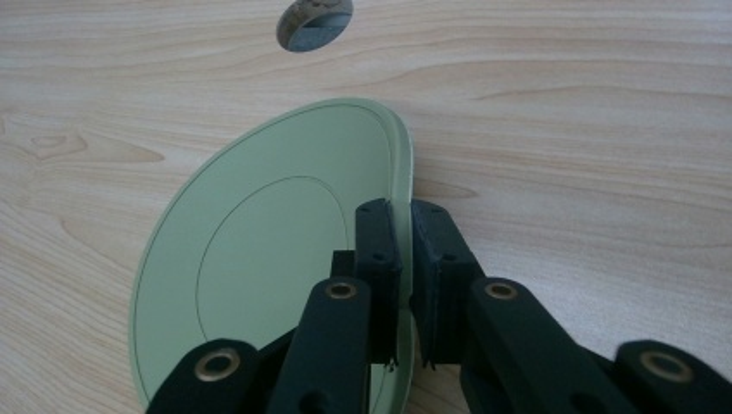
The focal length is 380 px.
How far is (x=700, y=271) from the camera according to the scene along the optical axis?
4.75 inches

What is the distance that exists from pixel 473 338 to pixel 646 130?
124 millimetres

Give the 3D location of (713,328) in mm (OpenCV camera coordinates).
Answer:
(107, 37, 114)

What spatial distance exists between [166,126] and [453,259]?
0.696 ft

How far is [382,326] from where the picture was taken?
79 mm

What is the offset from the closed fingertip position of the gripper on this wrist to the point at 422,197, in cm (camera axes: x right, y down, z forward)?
(1.5, -1.0, 4.7)

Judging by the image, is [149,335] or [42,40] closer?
[149,335]

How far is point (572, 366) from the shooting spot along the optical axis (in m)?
0.052

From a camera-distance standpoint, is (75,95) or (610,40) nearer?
(610,40)

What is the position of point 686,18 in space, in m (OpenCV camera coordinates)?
(0.132, -0.078, 0.154)

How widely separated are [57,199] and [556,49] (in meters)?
0.292

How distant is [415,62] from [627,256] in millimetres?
125

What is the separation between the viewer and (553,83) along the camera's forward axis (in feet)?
0.528

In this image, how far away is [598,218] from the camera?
0.445ft

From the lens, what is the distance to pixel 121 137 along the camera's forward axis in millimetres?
236

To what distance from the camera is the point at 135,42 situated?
273 millimetres

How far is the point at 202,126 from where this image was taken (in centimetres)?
21.7

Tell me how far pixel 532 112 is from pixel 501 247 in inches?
2.40

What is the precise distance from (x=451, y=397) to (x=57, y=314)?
204 mm

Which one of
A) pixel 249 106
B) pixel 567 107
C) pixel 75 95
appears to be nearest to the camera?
pixel 567 107

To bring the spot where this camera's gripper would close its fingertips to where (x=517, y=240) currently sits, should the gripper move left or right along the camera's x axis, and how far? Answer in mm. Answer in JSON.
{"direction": "right", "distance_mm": 48}

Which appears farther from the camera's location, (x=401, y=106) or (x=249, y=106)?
(x=249, y=106)

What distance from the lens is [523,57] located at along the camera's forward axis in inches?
6.68

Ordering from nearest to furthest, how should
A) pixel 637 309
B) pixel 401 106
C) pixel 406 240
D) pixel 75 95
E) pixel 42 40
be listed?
pixel 406 240 → pixel 637 309 → pixel 401 106 → pixel 75 95 → pixel 42 40

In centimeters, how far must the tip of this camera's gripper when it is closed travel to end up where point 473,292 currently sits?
4.5

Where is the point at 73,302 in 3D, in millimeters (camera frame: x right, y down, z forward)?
(-154, 51, 196)

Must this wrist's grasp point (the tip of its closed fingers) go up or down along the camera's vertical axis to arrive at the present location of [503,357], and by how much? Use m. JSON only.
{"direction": "down", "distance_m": 0.016}
